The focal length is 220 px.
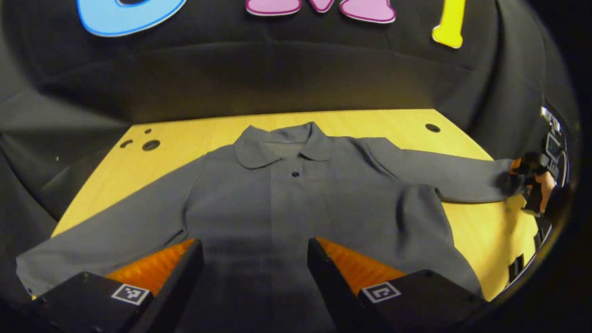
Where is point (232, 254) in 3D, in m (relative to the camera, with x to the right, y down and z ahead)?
(-0.083, 0.144, 0.274)

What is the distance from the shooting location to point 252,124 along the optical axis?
0.590 meters

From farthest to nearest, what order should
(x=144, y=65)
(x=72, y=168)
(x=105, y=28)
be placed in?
1. (x=72, y=168)
2. (x=144, y=65)
3. (x=105, y=28)

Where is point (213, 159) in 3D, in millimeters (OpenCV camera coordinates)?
(-178, -16, 444)

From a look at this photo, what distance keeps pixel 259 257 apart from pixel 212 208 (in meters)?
0.125

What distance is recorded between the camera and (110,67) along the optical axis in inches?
13.54

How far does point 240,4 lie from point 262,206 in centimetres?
45.3

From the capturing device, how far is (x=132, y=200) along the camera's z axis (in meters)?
0.336

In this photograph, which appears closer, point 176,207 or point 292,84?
point 176,207

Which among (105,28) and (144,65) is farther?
(144,65)

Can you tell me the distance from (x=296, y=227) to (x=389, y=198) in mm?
173

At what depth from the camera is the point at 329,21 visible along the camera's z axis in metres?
0.386

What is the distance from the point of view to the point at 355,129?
0.578 metres

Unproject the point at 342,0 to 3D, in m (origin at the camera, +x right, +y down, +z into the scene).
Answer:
(0.129, -0.404, 0.338)

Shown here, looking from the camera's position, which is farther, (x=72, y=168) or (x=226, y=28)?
(x=72, y=168)

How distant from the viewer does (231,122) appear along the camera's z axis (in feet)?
1.968

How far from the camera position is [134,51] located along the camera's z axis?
33.5 centimetres

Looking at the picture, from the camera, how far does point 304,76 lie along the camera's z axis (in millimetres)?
521

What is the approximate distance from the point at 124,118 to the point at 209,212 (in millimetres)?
513

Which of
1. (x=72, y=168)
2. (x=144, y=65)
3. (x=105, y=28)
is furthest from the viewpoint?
(x=72, y=168)

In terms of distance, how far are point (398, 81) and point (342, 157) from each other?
367 mm

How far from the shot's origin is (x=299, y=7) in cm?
34.5

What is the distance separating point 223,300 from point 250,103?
1.770 ft
